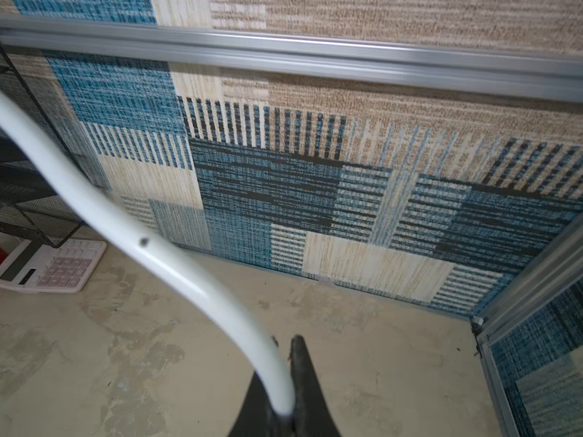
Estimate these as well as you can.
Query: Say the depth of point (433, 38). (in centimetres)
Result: It's roughly 24.5 centimetres from the lens.
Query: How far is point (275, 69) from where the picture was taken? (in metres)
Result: I'd say 0.271 metres.
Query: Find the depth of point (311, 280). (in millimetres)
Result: Around 520 millimetres.
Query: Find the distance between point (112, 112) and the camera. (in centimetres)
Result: It's about 40.0 centimetres away.
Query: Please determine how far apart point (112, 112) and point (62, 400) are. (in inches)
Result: Estimated: 16.4 inches.
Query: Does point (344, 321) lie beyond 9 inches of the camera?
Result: Yep.
